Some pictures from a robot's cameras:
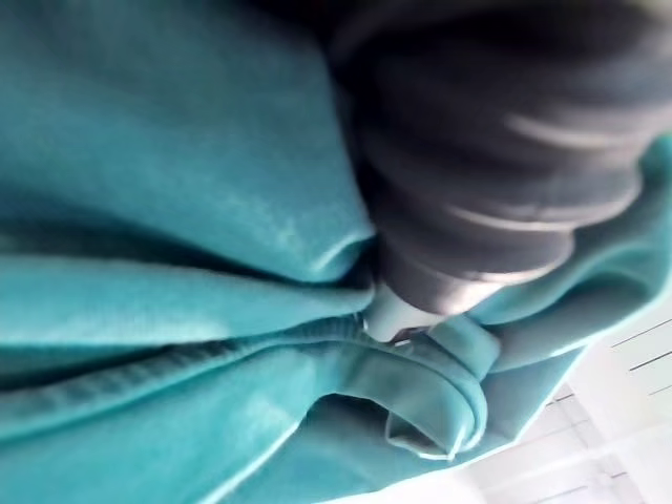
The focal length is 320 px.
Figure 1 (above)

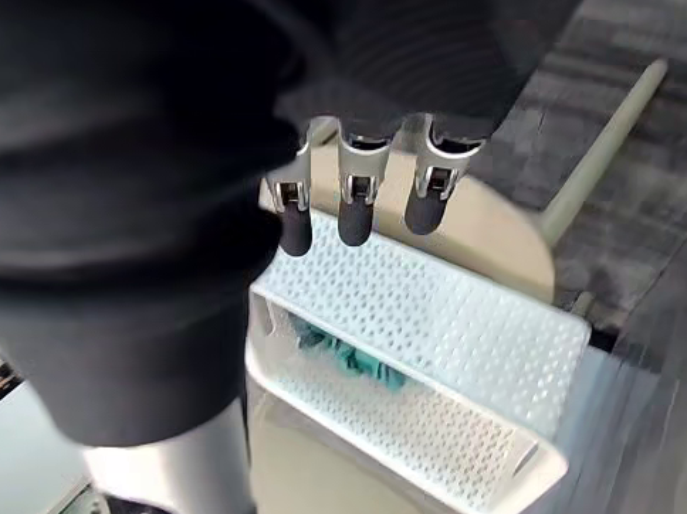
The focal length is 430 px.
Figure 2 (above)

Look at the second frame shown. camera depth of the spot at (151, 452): 6.1 cm
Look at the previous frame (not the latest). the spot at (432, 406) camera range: 10.1 cm
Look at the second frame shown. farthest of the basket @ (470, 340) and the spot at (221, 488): The basket @ (470, 340)
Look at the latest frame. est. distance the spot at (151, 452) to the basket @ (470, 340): 35.5 cm
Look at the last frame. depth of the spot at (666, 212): 69.6 cm
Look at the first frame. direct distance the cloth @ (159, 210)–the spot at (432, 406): 9.4 cm
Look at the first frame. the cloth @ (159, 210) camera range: 6.3 cm
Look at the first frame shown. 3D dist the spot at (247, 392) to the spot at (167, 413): 2.1 cm
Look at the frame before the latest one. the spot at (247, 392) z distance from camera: 9.0 cm
